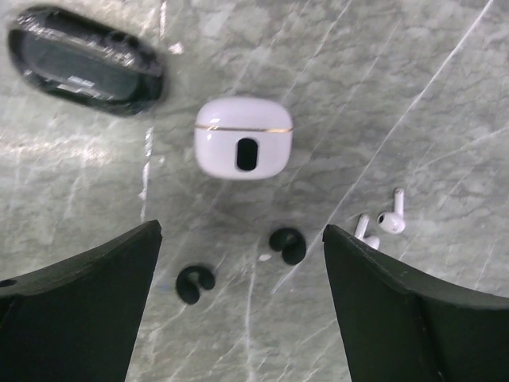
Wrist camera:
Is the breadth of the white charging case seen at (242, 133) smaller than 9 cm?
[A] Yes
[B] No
A
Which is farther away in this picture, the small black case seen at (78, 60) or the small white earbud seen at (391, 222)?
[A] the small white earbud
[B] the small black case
A
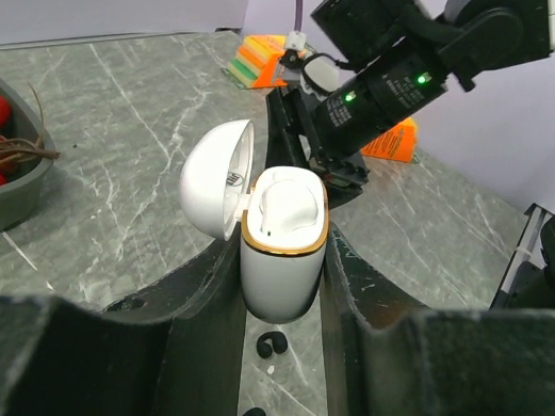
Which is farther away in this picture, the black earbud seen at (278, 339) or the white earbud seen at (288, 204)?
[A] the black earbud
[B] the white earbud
A
